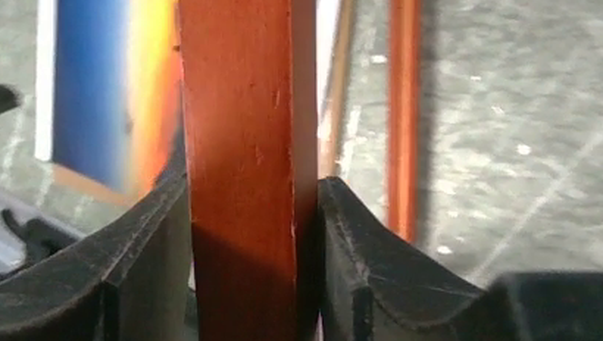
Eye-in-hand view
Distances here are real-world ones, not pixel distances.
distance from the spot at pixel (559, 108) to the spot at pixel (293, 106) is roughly 32 centimeters
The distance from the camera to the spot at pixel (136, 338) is 10 centimeters.
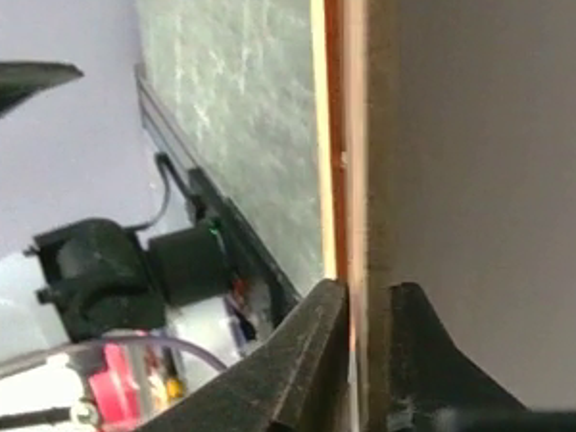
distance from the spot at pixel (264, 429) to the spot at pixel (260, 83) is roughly 48 centimeters
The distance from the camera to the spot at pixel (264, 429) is 8 centimeters.
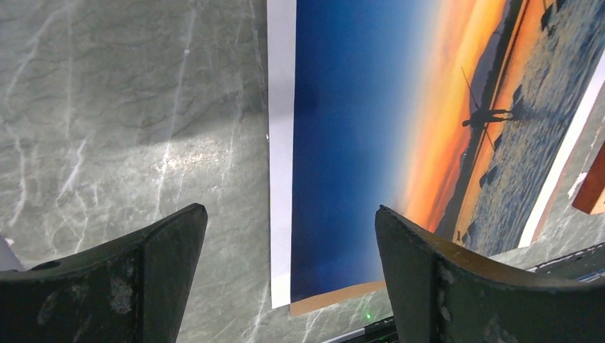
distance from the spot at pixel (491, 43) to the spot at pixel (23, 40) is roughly 28 centimeters
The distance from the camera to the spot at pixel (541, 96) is 26 centimeters.
